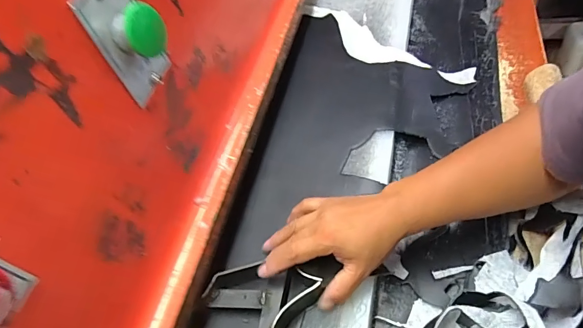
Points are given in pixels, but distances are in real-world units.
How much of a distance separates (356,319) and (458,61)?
0.460m

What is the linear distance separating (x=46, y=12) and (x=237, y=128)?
0.246m

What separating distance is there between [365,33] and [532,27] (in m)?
0.281

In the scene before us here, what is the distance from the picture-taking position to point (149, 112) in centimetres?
36.2

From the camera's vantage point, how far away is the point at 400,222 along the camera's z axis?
383mm

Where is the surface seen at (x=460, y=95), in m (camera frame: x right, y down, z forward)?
(0.259, -0.104, 0.586)

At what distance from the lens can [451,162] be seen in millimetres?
396

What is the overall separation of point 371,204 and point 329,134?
0.609 ft

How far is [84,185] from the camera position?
0.993 feet

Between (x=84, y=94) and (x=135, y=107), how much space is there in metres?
0.048

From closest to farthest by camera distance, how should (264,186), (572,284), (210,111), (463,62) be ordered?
1. (572,284)
2. (210,111)
3. (264,186)
4. (463,62)

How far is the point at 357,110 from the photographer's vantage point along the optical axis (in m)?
0.577

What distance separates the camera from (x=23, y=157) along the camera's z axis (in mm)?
259

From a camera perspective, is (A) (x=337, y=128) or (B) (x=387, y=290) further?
(A) (x=337, y=128)

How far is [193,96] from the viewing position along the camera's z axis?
429 mm

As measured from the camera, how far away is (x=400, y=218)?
0.383 m

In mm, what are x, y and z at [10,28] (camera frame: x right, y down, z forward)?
(-157, -76, 253)

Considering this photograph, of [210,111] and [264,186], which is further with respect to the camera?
[264,186]

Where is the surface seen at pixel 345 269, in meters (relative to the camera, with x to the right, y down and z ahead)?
(0.055, 0.107, 0.389)

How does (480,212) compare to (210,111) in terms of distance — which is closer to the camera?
(480,212)

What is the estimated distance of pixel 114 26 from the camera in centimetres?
32.3

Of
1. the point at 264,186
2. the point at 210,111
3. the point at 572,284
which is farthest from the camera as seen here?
the point at 264,186

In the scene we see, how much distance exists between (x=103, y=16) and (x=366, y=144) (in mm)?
334
